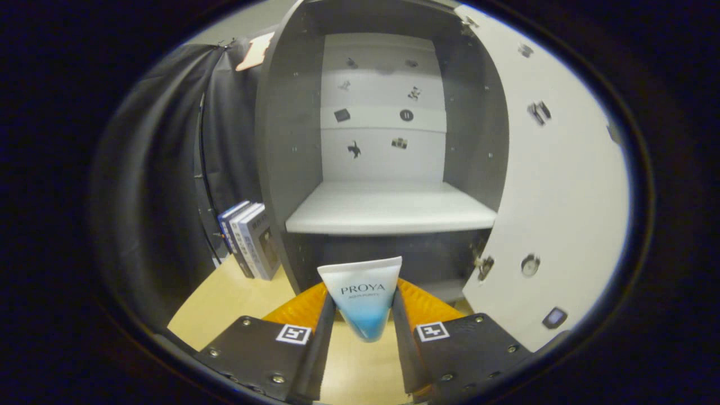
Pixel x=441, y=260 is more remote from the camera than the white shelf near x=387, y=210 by 108 millimetres.
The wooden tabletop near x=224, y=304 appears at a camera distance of 373 millimetres.
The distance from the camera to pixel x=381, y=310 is 118 millimetres.
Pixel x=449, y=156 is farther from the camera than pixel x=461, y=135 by 80 millimetres.
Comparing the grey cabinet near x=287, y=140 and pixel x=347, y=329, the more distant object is pixel x=347, y=329.
